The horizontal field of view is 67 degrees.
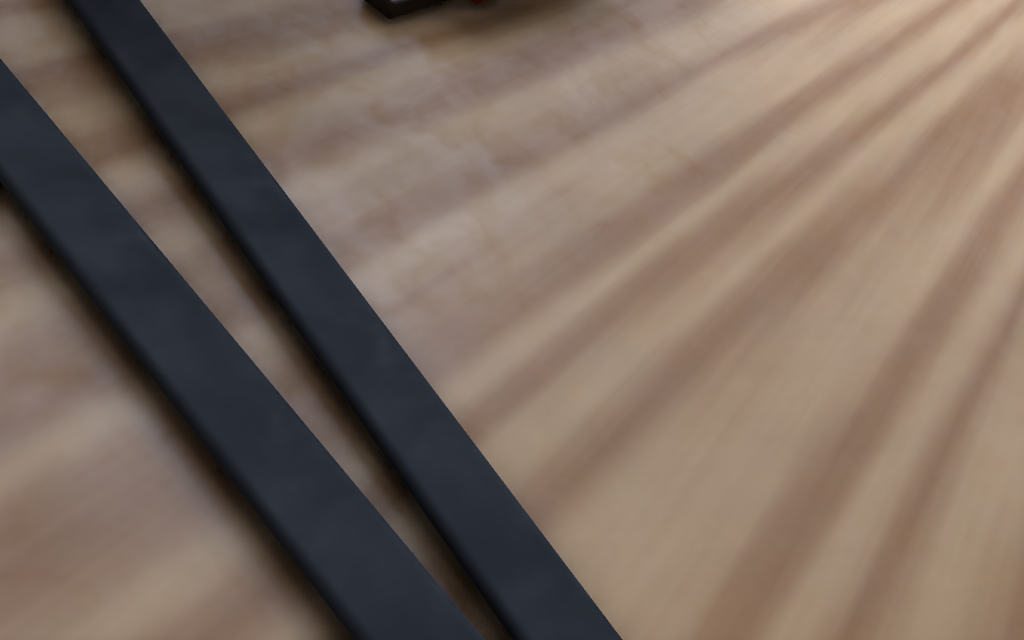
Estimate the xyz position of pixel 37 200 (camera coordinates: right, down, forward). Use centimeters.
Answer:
(-17.1, -4.3, 28.2)

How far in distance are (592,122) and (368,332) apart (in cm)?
22.1

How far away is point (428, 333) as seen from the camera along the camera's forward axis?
31.6 cm

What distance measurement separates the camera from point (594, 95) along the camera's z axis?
467mm

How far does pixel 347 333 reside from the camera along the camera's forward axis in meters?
0.288

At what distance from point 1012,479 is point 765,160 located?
0.222m

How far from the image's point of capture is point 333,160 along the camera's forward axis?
36.2cm

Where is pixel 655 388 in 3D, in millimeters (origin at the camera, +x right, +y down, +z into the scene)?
(62, 29, 335)

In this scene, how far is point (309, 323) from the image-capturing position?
0.936 feet

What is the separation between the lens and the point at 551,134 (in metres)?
0.429

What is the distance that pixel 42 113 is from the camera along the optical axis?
1.014 feet

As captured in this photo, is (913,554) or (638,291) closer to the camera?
(913,554)

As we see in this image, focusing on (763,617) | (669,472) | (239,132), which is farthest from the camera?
(239,132)

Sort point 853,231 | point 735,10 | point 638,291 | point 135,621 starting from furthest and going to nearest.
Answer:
point 735,10, point 853,231, point 638,291, point 135,621

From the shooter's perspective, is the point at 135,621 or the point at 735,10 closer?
the point at 135,621

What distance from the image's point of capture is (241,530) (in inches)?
9.63

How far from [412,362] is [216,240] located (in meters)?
0.097

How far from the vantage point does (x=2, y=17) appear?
13.93 inches

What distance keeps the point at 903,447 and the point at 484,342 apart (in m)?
0.202

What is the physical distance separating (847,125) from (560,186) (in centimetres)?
26.1

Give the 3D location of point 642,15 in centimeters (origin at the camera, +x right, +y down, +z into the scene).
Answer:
(9.2, -21.5, 55.3)

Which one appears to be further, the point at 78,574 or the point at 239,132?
the point at 239,132

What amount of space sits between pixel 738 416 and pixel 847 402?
0.065 m
